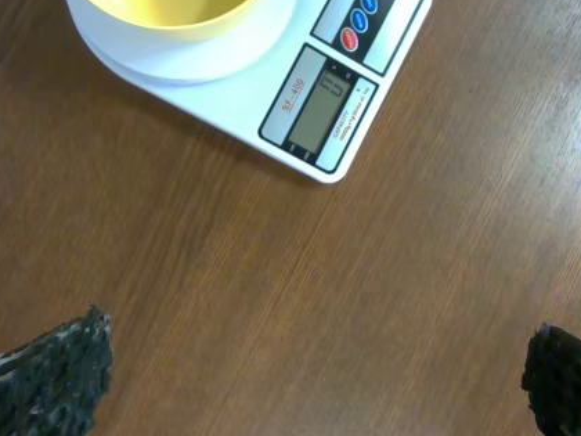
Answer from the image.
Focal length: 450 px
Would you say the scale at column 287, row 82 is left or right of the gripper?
Left
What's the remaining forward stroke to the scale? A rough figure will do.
8 in
